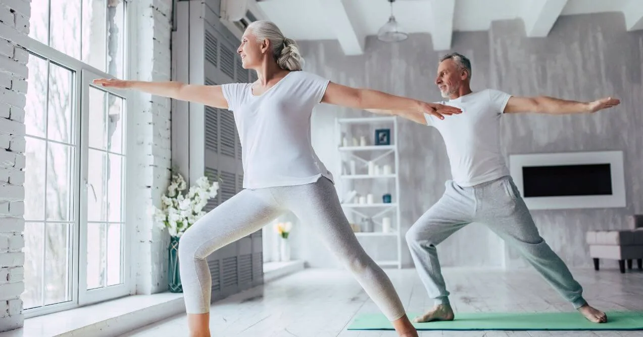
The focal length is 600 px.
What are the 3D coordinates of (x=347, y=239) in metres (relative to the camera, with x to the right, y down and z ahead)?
(0.09, 0.24, 2.04)

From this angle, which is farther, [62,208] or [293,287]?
[293,287]

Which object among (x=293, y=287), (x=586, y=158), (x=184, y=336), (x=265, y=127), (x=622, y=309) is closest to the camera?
(x=265, y=127)

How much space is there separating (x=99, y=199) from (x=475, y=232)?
17.4 feet

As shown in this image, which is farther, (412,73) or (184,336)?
(412,73)

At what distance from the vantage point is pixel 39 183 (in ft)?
10.6

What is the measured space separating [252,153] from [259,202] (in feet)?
0.58

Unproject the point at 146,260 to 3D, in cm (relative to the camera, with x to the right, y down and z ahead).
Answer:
(-119, 63, 410)

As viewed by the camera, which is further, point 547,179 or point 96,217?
point 547,179

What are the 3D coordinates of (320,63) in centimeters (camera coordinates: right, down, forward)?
(-1, -148, 849)

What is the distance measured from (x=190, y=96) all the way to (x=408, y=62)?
20.5ft

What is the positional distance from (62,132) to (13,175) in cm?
70

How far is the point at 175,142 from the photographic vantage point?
14.9 feet

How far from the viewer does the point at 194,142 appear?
454cm

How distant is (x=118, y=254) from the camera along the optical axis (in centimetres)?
400

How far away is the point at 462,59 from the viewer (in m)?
3.20

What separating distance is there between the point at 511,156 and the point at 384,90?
6.15 feet

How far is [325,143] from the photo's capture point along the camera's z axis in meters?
8.36

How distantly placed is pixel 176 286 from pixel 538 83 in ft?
18.2

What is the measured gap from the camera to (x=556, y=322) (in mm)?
3062

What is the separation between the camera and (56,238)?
3.37 metres

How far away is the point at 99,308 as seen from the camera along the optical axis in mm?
3408

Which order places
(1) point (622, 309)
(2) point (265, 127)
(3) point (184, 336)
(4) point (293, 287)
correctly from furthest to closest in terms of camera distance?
(4) point (293, 287) > (1) point (622, 309) > (3) point (184, 336) > (2) point (265, 127)
